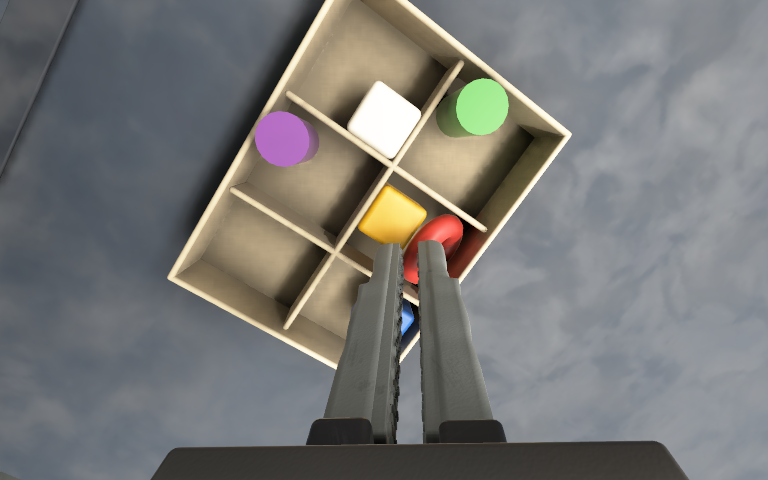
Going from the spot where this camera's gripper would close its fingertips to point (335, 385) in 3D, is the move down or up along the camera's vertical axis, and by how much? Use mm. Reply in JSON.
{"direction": "down", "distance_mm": 26}

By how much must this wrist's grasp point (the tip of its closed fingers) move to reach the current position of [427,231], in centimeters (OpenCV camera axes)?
(0.8, -1.2, -0.1)

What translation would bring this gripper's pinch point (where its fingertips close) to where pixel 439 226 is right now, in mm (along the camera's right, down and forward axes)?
(14, -15, 0)

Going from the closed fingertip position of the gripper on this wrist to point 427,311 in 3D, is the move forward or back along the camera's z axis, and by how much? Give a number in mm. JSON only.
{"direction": "back", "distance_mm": 57}

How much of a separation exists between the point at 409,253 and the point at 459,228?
0.097ft

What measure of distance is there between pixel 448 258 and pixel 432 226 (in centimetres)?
3.3

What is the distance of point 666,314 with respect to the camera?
0.23 metres

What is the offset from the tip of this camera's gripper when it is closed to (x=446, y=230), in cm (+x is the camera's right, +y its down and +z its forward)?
(1.7, -1.3, 0.1)

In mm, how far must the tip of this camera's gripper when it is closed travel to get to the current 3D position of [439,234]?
17

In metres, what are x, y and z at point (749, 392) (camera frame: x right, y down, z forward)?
(0.252, 0.105, 0.246)

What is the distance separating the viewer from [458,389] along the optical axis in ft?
0.26

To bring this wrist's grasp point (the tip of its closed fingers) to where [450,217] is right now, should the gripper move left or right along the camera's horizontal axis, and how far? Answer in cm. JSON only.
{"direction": "right", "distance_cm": 2.0}

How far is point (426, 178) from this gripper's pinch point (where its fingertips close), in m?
0.05

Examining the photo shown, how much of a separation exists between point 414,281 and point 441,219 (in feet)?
0.11

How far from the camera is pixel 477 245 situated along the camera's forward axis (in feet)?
0.58

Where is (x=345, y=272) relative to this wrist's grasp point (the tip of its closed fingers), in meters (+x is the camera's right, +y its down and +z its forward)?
(-0.034, 0.010, 0.035)

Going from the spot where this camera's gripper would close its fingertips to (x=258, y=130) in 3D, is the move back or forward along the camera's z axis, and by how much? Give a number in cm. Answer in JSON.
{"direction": "back", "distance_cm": 2.2}

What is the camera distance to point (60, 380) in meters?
0.21

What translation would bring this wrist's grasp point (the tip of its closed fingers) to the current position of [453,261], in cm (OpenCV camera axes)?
(2.5, 0.3, 2.5)

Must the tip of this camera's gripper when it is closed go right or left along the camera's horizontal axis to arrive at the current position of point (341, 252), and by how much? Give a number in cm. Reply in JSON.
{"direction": "left", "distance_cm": 3.3}
